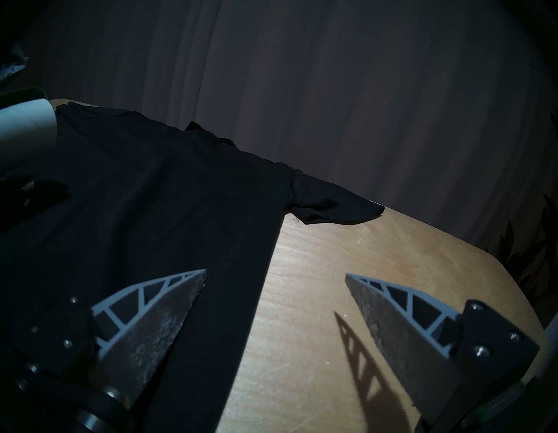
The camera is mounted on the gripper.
Q: Tell me: the surface at (294, 408) or the surface at (384, 140), which is nearer the camera?
A: surface at (294, 408)
Q: What's the spatial distance between the surface at (412, 128) and the surface at (245, 55)? Answer in metres. Leave out the unit.
A: 0.774
Q: I'd like the distance from the camera to the surface at (349, 125). Answer in metres. Leave out the unit.
A: 0.882
